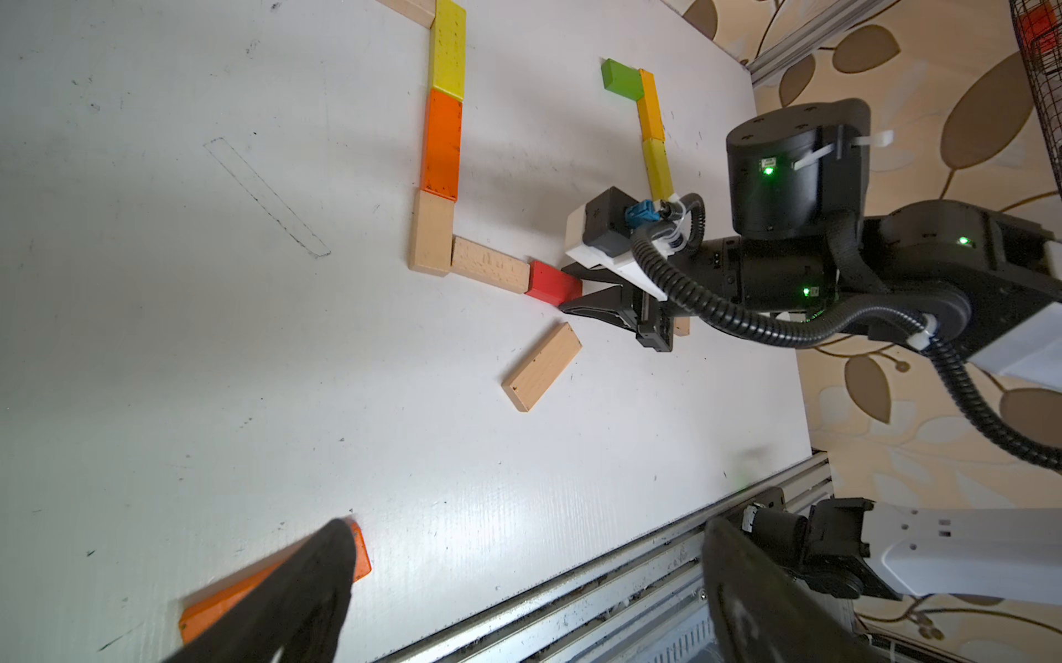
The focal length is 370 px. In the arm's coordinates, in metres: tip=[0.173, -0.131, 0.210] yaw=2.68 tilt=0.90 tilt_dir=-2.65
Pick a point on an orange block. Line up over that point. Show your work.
Orange block: pixel (440, 169)
Where the gripper would land: (359, 465)
Error right in the image ≈ 0.038 m
Error up in the image ≈ 0.216 m
Image right, in the arm's axes = (cos(yaw), sin(yaw)) = (cos(2.68), sin(2.68)) = (-0.895, 0.445)
Image up, in the arm's axes = (-sin(yaw), cos(yaw)) = (-0.445, -0.895)
Move = error right × image right + error up × image up = 0.038 × (-0.895, 0.445) + 0.216 × (-0.445, -0.895) = (-0.130, -0.176) m
New position = tip + move = (0.173, -0.131) + (-0.130, -0.176) = (0.043, -0.307) m
Distance to move = √((-0.130)² + (-0.176)²) = 0.219 m
Lined up before moving (within 0.02 m)? 0.219 ≥ 0.02, so no
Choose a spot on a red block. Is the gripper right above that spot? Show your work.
Red block: pixel (555, 286)
Where the gripper would land: (359, 465)
Error right in the image ≈ 0.154 m
Error up in the image ≈ 0.144 m
Image right, in the arm's axes = (cos(yaw), sin(yaw)) = (cos(2.68), sin(2.68)) = (-0.895, 0.445)
Image up, in the arm's axes = (-sin(yaw), cos(yaw)) = (-0.445, -0.895)
Move = error right × image right + error up × image up = 0.154 × (-0.895, 0.445) + 0.144 × (-0.445, -0.895) = (-0.202, -0.060) m
New position = tip + move = (0.173, -0.131) + (-0.202, -0.060) = (-0.029, -0.191) m
Distance to move = √((-0.202)² + (-0.060)²) = 0.211 m
Lined up (within 0.02 m)? 0.211 ≥ 0.02, so no
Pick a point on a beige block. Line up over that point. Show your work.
Beige block: pixel (543, 364)
Where the gripper would land: (359, 465)
Error right in the image ≈ 0.143 m
Error up in the image ≈ 0.073 m
Image right, in the arm's axes = (cos(yaw), sin(yaw)) = (cos(2.68), sin(2.68)) = (-0.895, 0.445)
Image up, in the arm's axes = (-sin(yaw), cos(yaw)) = (-0.445, -0.895)
Move = error right × image right + error up × image up = 0.143 × (-0.895, 0.445) + 0.073 × (-0.445, -0.895) = (-0.160, -0.002) m
New position = tip + move = (0.173, -0.131) + (-0.160, -0.002) = (0.013, -0.133) m
Distance to move = √((-0.160)² + (-0.002)²) = 0.160 m
Lined up before moving (within 0.02 m)? 0.160 ≥ 0.02, so no
